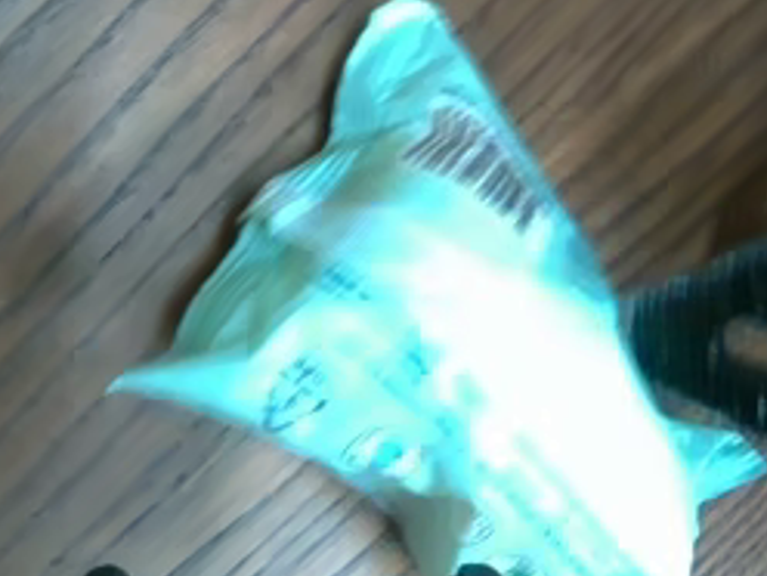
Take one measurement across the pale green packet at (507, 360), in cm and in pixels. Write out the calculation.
Physical size ≈ 9.3 cm
Edge pixels: (264, 191), (703, 497)
Size in the image = sqrt((703 - 264)^2 + (497 - 191)^2) = 535 px
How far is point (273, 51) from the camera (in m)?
0.177
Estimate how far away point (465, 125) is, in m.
0.167
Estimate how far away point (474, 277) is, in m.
0.154
